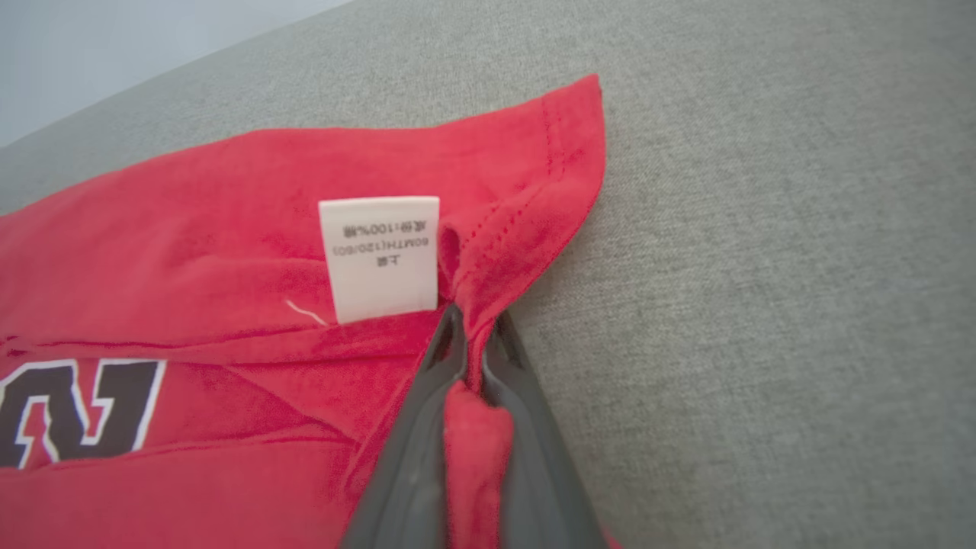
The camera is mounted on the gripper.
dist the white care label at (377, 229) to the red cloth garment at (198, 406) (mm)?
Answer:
They're about 77 millimetres apart.
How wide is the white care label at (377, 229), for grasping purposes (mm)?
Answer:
Close to 27 millimetres.
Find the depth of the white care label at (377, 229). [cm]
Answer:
9.0 centimetres from the camera.
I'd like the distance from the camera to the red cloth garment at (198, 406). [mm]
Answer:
The red cloth garment at (198, 406) sits about 106 millimetres away.
